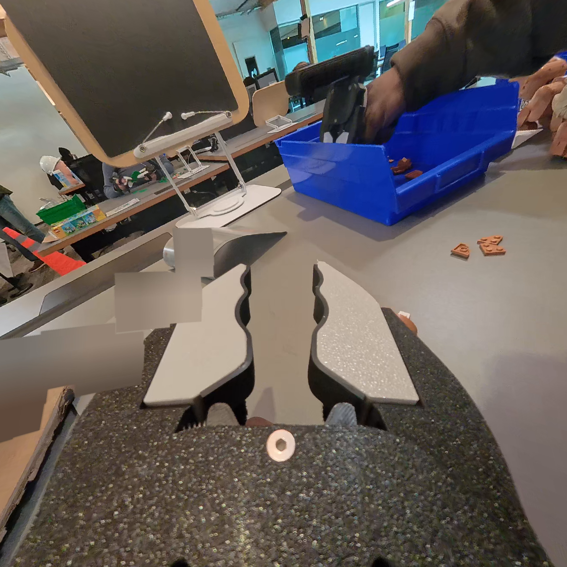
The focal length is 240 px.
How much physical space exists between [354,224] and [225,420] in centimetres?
33.0

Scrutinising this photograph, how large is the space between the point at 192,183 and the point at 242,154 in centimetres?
47.0

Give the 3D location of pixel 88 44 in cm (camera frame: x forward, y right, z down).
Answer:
(39.2, -32.1, -39.3)

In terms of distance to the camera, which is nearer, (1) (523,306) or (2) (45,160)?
(1) (523,306)

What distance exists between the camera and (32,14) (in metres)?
0.359

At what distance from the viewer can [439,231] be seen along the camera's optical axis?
28.0 cm

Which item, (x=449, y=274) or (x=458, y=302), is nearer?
(x=458, y=302)

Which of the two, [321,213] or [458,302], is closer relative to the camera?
[458,302]

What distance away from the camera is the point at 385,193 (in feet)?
0.917

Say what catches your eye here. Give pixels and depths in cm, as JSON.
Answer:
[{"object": "desk", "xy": [460, 337], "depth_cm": 18.0}]

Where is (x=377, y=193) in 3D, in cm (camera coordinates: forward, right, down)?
(29.0, 11.4, -11.0)

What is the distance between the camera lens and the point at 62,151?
3664 millimetres

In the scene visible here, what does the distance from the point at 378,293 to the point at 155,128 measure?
492mm

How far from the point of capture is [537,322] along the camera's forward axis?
0.172m

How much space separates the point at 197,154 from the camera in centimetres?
208.9

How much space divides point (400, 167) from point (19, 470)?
584mm

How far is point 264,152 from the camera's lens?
1919 millimetres

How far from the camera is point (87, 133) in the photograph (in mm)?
411
